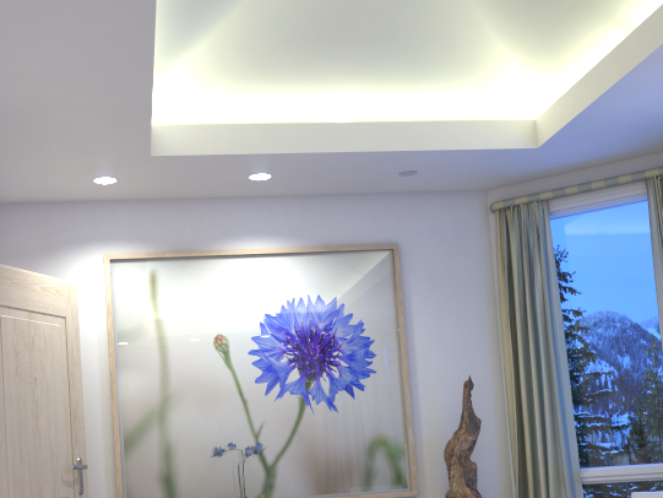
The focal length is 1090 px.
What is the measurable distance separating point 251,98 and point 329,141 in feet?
1.44

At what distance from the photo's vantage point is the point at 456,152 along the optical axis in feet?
18.8

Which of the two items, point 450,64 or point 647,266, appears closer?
point 450,64

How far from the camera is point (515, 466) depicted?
20.1ft

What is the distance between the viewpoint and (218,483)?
590 cm

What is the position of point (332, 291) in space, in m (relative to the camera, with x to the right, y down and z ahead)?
(0.01, 0.24, 6.25)

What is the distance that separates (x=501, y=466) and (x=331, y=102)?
230 cm

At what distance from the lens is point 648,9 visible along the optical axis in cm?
472

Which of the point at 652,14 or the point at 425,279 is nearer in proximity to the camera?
the point at 652,14

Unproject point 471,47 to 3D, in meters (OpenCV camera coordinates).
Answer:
(0.69, -0.99, 5.53)

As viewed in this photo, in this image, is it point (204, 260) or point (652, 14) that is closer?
point (652, 14)

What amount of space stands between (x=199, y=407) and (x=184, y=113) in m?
1.61

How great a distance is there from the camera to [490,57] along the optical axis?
5591mm

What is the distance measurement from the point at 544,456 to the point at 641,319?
93cm

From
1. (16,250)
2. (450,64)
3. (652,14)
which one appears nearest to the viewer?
(652,14)

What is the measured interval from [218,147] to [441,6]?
4.14 feet

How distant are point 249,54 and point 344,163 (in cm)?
79

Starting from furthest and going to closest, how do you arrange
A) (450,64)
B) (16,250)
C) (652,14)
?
(16,250) > (450,64) > (652,14)

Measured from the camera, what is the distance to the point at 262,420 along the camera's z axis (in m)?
6.02

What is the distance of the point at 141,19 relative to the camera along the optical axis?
3835 mm

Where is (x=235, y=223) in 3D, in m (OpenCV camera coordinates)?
(-0.54, -0.14, 6.24)

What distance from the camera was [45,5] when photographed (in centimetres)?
368

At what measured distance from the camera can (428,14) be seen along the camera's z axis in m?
5.34
